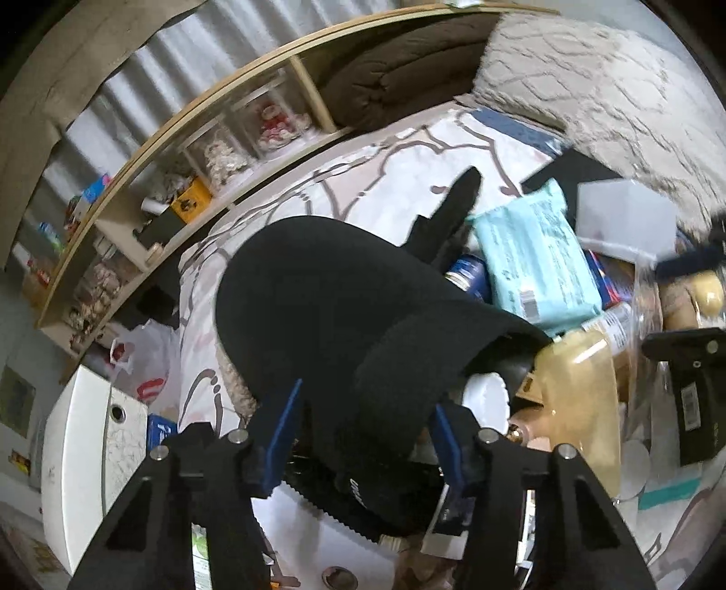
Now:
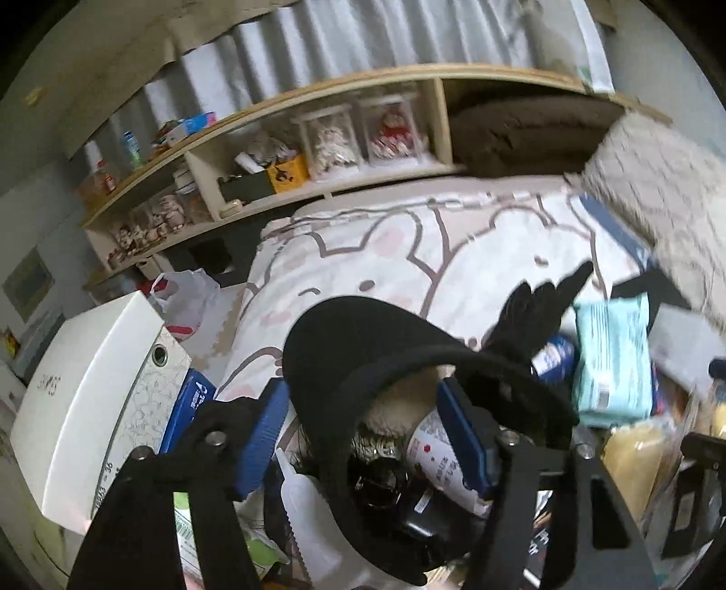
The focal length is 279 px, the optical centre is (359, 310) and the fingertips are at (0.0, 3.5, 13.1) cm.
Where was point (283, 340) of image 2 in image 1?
[213, 359]
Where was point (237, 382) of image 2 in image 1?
[188, 411]
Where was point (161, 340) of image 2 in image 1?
[114, 400]
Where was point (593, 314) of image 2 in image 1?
[491, 221]
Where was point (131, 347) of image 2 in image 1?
[89, 416]
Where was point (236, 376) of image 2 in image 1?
[187, 406]
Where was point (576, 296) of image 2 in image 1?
[470, 210]
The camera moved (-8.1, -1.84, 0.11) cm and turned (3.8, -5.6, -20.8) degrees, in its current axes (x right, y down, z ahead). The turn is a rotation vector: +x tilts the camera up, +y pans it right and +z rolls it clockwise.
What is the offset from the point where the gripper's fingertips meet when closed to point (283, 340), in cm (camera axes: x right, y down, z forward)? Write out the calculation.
Same point in image 1: (213, 359)
Lens distortion: too large to triangulate
Estimated depth: about 34.9 cm
Right of the camera: about -9.8 cm
Down from the camera: about 3.9 cm
From the fingertips = (right, down, depth) - fingertips = (-9.8, 3.9, 34.9) - (0.0, 3.5, 13.1) = (-9.8, 0.4, 21.8) cm
Between the fingers? no
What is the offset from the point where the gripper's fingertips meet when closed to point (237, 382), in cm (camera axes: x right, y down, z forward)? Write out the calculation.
Same point in image 1: (188, 411)
Lens distortion: too large to triangulate
Estimated depth: about 31.8 cm
Right of the camera: about -15.2 cm
Down from the camera: about 9.0 cm
From the fingertips = (right, down, depth) - fingertips = (-15.2, 9.0, 31.8) - (0.0, 3.5, 13.1) = (-15.2, 5.5, 18.7) cm
Between the fingers? no
